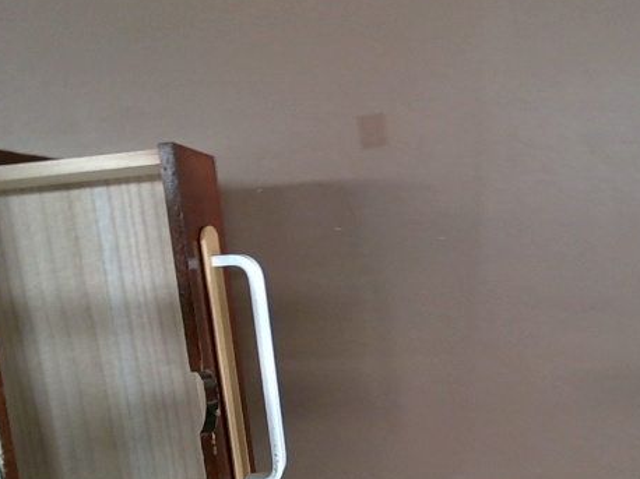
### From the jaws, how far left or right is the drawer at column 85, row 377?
Something like 19.0 cm to the left.

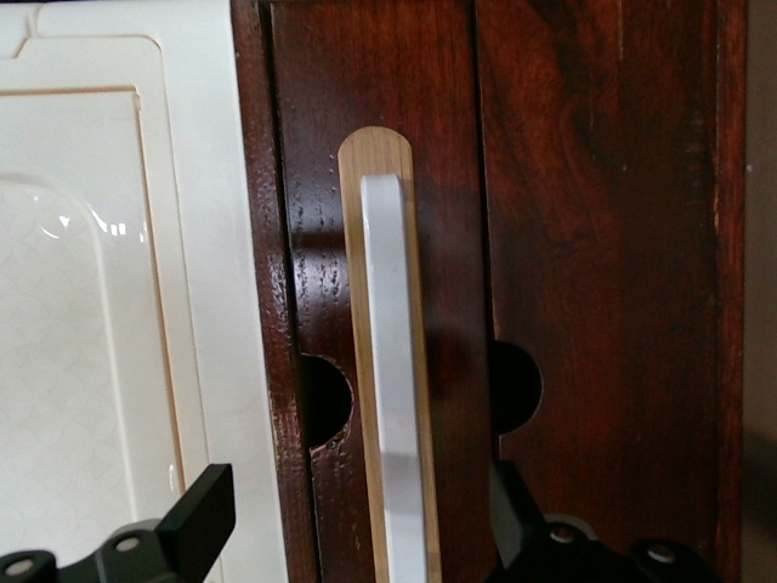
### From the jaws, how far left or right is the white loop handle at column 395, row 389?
Something like 1.3 cm to the right.

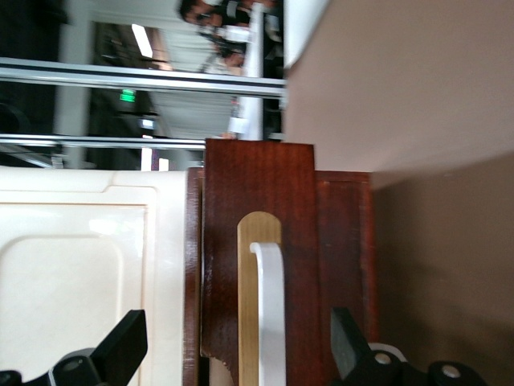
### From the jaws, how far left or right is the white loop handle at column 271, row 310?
Something like 1.8 cm to the right.

